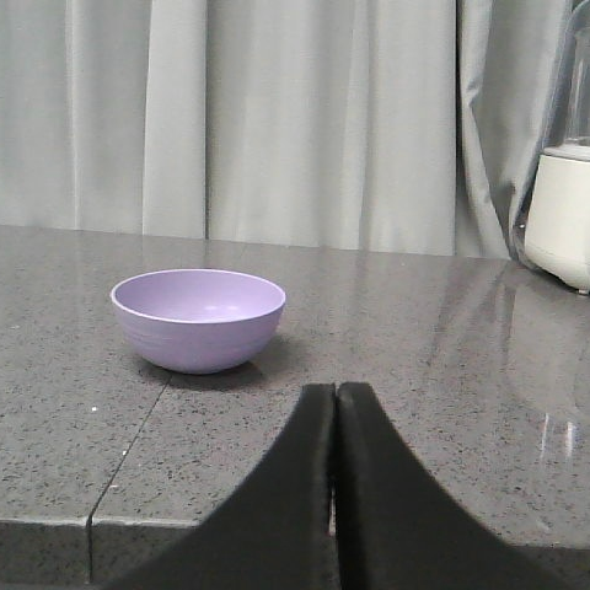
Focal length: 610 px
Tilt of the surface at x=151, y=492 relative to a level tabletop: 0°
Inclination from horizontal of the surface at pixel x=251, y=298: 72°
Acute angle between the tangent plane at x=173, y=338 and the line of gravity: 16°
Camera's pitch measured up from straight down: 72°
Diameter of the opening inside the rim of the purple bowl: 5.0 in
